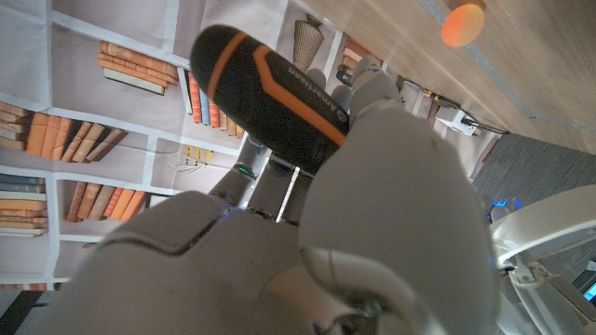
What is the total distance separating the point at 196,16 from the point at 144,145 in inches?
10.86

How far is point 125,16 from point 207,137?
9.39 inches

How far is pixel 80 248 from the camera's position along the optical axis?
51.4 centimetres

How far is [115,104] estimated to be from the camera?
418 millimetres

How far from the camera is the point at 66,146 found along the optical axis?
1.378ft

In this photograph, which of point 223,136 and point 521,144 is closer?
point 223,136

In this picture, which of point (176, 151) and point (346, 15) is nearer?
point (346, 15)

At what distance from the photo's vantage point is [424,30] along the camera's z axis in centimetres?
35.3

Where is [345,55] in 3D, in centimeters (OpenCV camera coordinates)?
(12.6, -27.5, 52.2)

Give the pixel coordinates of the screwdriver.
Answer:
[265, 97]

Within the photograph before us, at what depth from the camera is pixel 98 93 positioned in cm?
40.2

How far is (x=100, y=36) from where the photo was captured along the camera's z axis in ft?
1.21

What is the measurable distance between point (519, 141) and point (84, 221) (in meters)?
2.24

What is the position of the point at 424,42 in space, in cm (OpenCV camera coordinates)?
(24.3, -22.8, 38.9)

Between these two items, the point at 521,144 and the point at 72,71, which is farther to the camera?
the point at 521,144

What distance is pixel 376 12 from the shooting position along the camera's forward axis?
1.209 ft

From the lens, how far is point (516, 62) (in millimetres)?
320

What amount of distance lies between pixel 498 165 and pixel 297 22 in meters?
1.81
